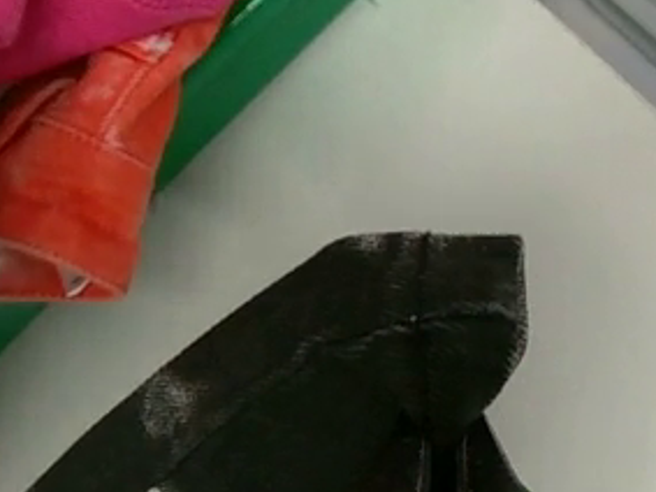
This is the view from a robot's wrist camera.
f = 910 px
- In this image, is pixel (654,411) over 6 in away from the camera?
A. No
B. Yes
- B
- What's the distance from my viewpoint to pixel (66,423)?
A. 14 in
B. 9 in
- A
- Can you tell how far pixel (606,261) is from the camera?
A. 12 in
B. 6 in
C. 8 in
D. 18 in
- A
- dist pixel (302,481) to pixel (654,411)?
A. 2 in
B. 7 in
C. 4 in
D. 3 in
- B
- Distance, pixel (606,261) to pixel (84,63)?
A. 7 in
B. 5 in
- A
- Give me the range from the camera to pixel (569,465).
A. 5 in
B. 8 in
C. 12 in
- C
